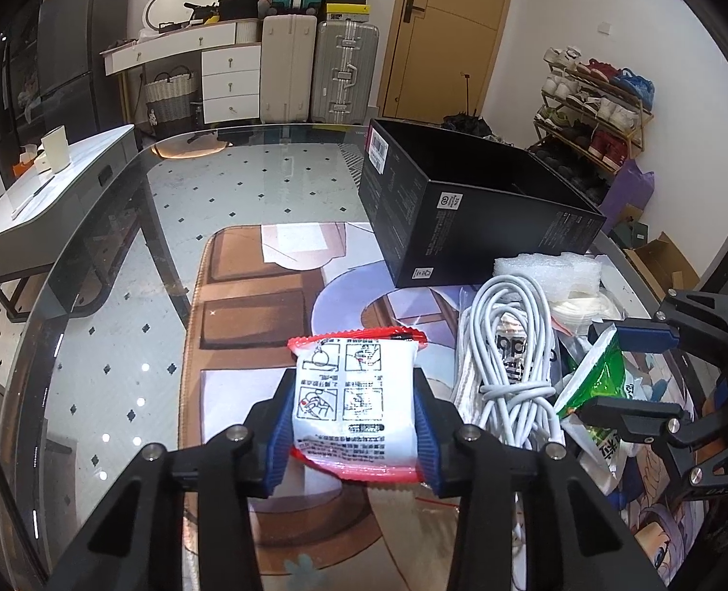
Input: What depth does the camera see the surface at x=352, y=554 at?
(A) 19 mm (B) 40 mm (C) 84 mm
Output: (C) 84 mm
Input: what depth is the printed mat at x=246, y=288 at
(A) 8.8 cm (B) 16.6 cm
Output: (B) 16.6 cm
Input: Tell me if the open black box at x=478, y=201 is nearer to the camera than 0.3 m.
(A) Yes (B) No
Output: (A) Yes
